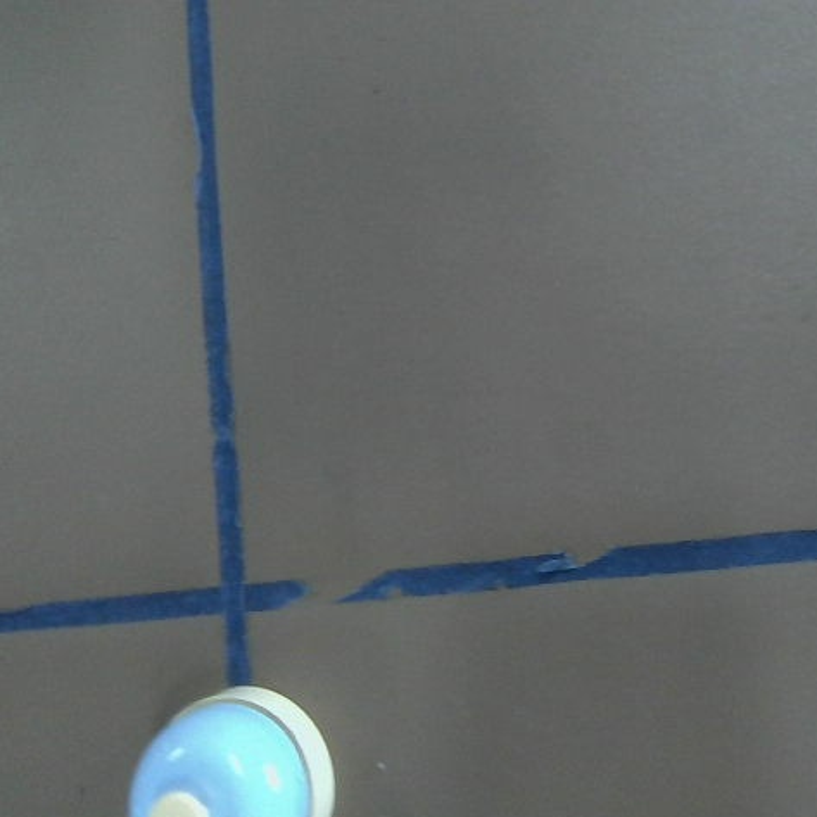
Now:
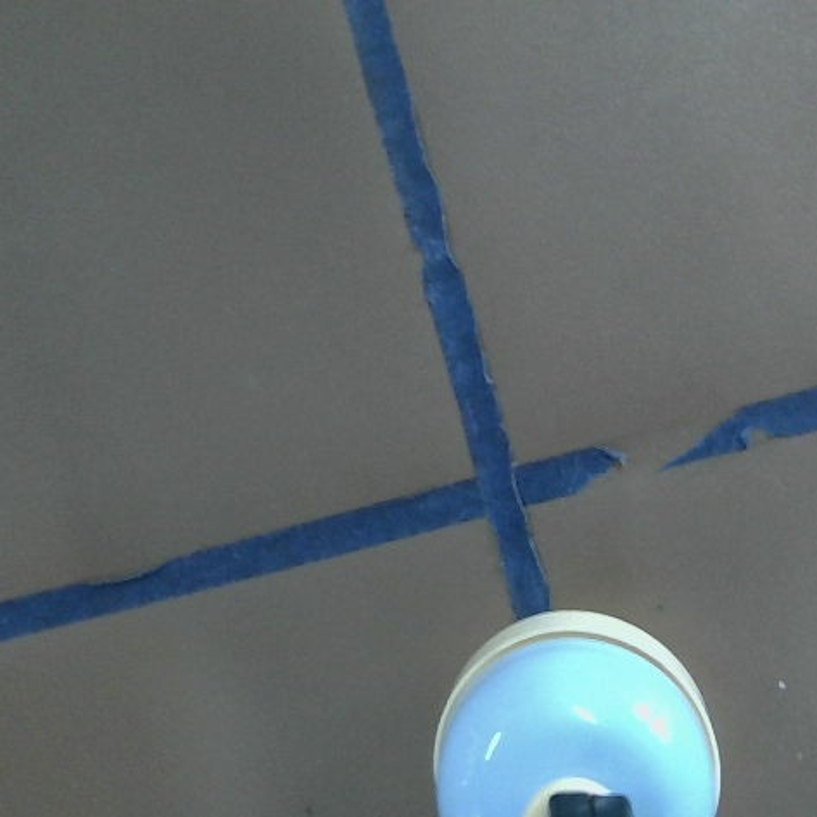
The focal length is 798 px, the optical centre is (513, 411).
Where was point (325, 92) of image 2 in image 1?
[179, 323]
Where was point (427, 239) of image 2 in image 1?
[220, 426]
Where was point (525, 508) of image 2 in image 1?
[246, 613]
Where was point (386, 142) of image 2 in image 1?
[208, 360]
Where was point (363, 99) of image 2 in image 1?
[200, 331]
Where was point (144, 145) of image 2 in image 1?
[70, 338]
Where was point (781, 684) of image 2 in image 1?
[382, 765]
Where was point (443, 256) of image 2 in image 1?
[227, 439]
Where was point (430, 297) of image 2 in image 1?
[215, 464]
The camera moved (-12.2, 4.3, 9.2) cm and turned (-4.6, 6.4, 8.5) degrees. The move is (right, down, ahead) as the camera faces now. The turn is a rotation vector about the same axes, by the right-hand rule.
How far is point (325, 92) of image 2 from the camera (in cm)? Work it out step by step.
In image 1: (179, 323)
Lens distortion: small
Corrected for the turn = (179, 323) rotated by (4.6, -6.4, -8.5) degrees = (50, 312)
Disparity in x = 50 − 325 = -275 px
Pixels from centre = 50 − 513 = -463 px
Depth = (focal length × move right − pixels from centre × move ahead) ÷ disparity = (798 × (-12.2) − (-463) × 9.2) ÷ (-275) = (-9735.6 − (-4259.6)) ÷ (-275) = -5476 ÷ (-275) = 19.9 cm
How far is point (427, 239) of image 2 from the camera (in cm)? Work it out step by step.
In image 1: (220, 426)
Lens distortion: small
Corrected for the turn = (220, 426) rotated by (4.6, -6.4, -8.5) degrees = (115, 413)
Disparity in x = 115 − 427 = -312 px
Pixels from centre = 115 − 513 = -398 px
Depth = (focal length × move right − pixels from centre × move ahead) ÷ disparity = (798 × (-12.2) − (-398) × 9.2) ÷ (-312) = (-9735.6 − (-3661.6)) ÷ (-312) = -6074 ÷ (-312) = 19.5 cm
